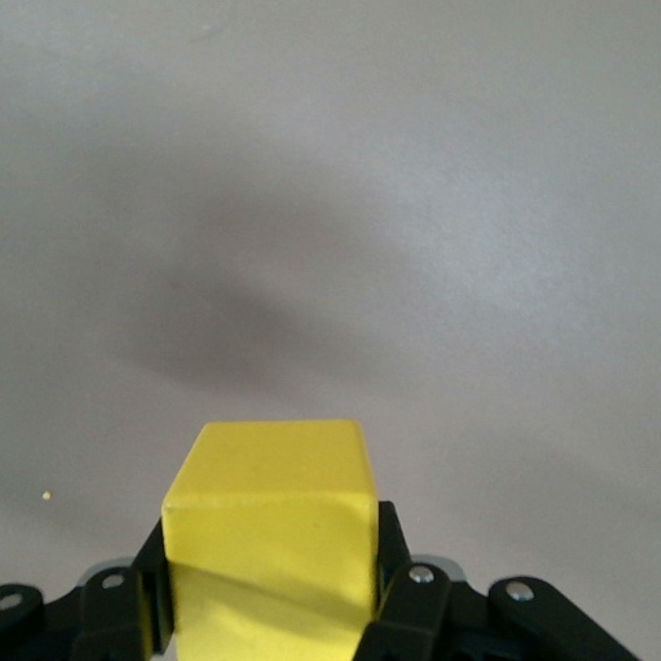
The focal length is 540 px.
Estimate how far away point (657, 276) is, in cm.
28.9
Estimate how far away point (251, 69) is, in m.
0.280
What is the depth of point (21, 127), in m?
0.294
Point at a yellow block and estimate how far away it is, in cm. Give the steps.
Position in the image: (271, 501)
Endpoints: (165, 540), (376, 540)
Apparent size = 376 − 165 = 211 px
Physical size ≈ 5.0 cm
Distance = focal length × physical size ÷ apparent size = 540 × 5.0 ÷ 211 = 12.8 cm
